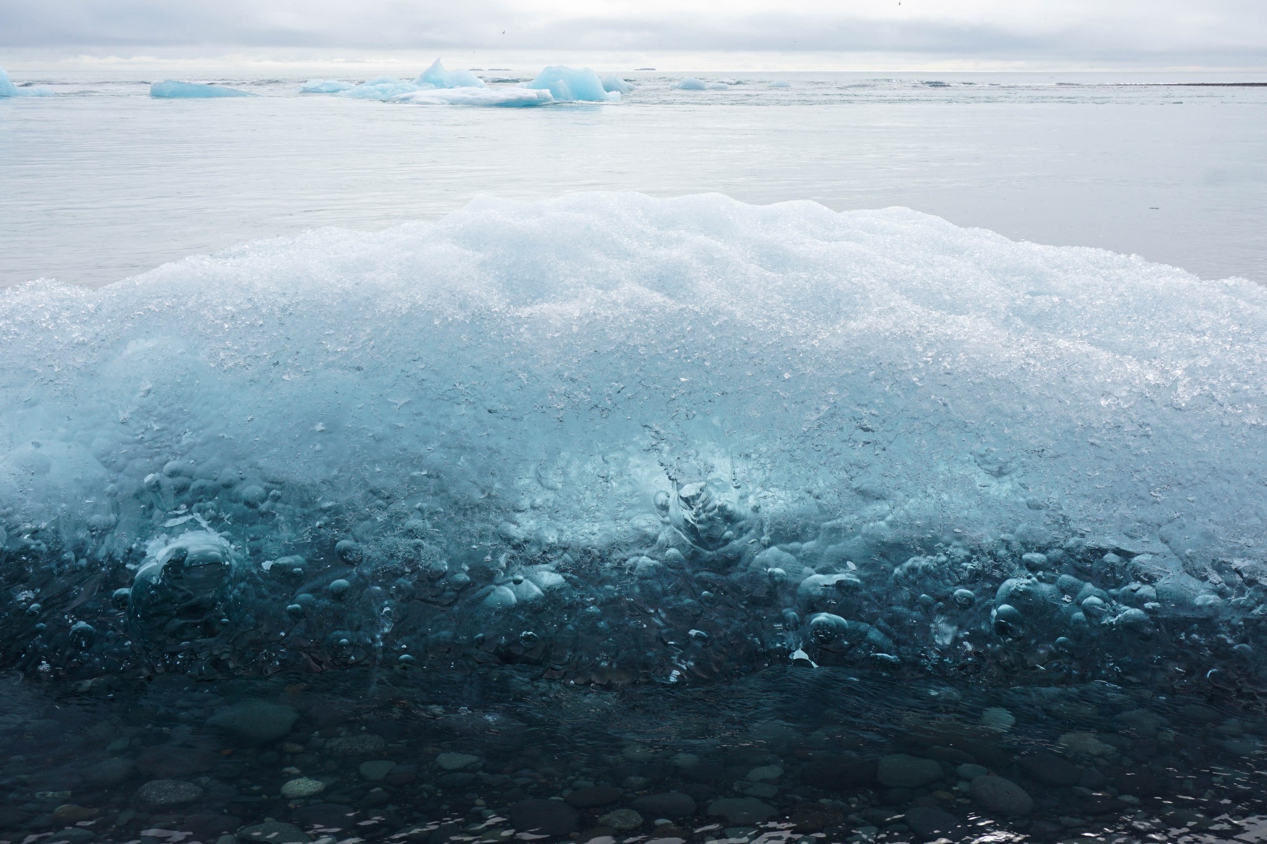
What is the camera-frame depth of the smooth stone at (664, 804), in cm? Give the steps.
Opposite edges: (632, 806), (696, 806)
Physical size across the line of sight ≈ 12.9 cm
Size in pixels = 696 - 632 = 64 px
Focal length ≈ 880 px
Depth = focal length × physical size / size in pixels = 880 × 12.9 / 64 = 177.4 cm
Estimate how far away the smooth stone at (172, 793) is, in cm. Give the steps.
Opposite edges: (135, 797), (201, 789)
Physical size across the line of sight ≈ 13.6 cm
Size in pixels = √((201 - 135)² + (797 - 789)²) = 66 px
Depth = focal length × physical size / size in pixels = 880 × 13.6 / 66 = 181.3 cm
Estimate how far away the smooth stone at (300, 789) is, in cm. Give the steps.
Opposite edges: (280, 789), (325, 785)
Physical size across the line of sight ≈ 9.4 cm
Size in pixels = √((325 - 280)² + (789 - 785)²) = 45 px
Depth = focal length × physical size / size in pixels = 880 × 9.4 / 45 = 183.8 cm
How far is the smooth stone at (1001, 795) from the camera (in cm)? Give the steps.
Opposite edges: (970, 786), (1032, 805)
Physical size across the line of sight ≈ 13.4 cm
Size in pixels = √((1032 - 970)² + (805 - 786)²) = 65 px
Depth = focal length × physical size / size in pixels = 880 × 13.4 / 65 = 181.4 cm
